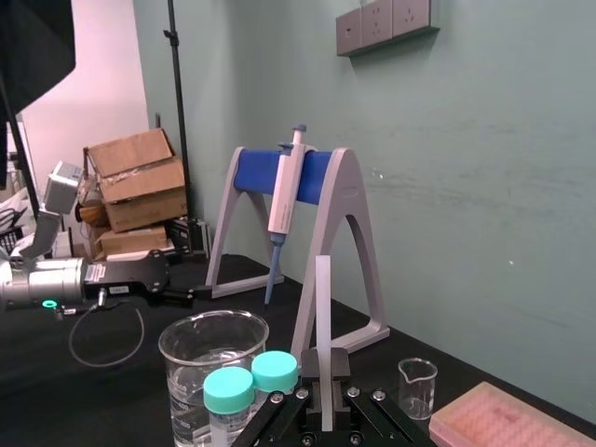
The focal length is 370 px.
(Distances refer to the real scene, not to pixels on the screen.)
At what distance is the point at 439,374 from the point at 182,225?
5.137 feet

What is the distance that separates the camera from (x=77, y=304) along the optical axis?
0.434 meters

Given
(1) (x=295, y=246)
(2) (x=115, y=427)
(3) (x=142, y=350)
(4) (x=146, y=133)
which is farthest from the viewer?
(4) (x=146, y=133)

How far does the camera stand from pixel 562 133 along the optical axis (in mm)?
562

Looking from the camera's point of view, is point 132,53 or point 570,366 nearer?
point 570,366

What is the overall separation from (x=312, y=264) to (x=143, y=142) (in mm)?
1600

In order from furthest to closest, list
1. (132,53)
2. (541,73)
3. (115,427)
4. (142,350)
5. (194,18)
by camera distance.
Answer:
(132,53)
(194,18)
(541,73)
(142,350)
(115,427)

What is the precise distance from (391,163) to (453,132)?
163mm

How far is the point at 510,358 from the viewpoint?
687 mm

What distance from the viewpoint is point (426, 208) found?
2.573ft

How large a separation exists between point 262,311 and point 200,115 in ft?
4.288

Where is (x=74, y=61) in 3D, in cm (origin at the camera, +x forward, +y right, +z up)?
(112.8, -70.7, 52.1)

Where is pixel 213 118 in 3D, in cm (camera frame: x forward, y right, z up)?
(157.1, -37.7, 47.5)

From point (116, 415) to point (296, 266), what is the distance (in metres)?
0.862

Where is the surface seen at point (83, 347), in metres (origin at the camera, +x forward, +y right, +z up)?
(0.521, -0.313, -0.170)

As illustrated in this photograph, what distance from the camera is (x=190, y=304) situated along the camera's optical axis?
449 mm

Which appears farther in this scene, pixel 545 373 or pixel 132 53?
pixel 132 53

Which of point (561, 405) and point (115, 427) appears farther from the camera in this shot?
point (561, 405)

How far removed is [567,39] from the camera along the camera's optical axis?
0.540m

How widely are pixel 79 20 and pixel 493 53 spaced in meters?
2.418

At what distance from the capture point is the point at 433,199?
766 mm

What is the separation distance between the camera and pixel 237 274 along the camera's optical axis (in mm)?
805

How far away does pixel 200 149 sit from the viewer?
5.725 feet
